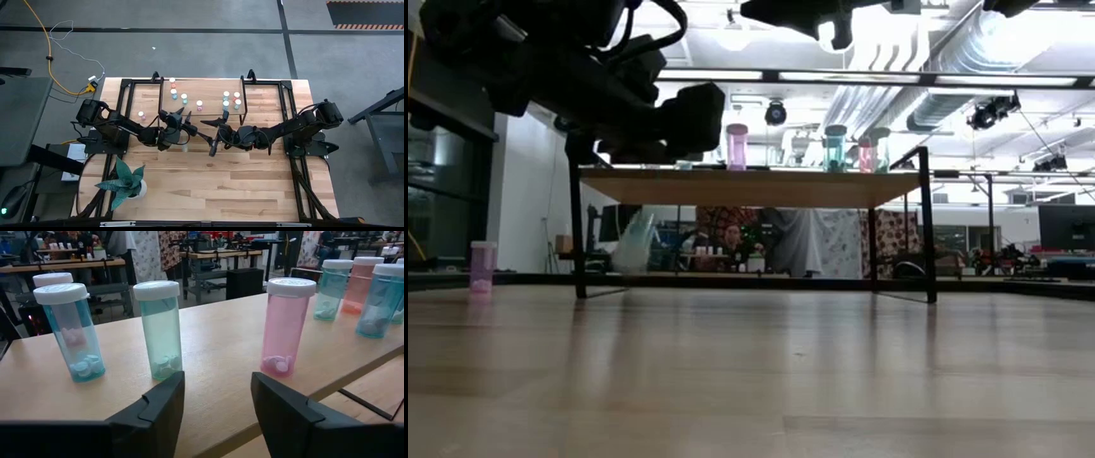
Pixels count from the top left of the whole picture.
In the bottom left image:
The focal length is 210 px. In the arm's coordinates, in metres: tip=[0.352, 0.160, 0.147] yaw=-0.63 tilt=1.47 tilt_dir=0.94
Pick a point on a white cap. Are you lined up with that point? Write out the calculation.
White cap: pixel (291, 288)
Going straight down, the gripper lands at: (221, 401)
Gap right in the picture ~ 0.042 m
Gap up in the picture ~ 0.031 m
Picture right, in the arm's axes = (cos(yaw), sin(yaw)) = (cos(-0.63), sin(-0.63)) = (0.808, -0.589)
Picture up, in the arm's axes = (-sin(yaw), cos(yaw)) = (0.589, 0.808)
Move = gap right * picture right + gap up * picture up = 0.042 * (0.808, -0.589) + 0.031 * (0.589, 0.808) = (0.052, 0.000) m
Target = tip + move = (0.352, 0.160) + (0.052, 0.000) = (0.404, 0.160) m
Length of the move = sqrt(0.052**2 + 0.000**2) = 0.052 m
Lined up (within 0.02 m)? 0.052 >= 0.02, so no
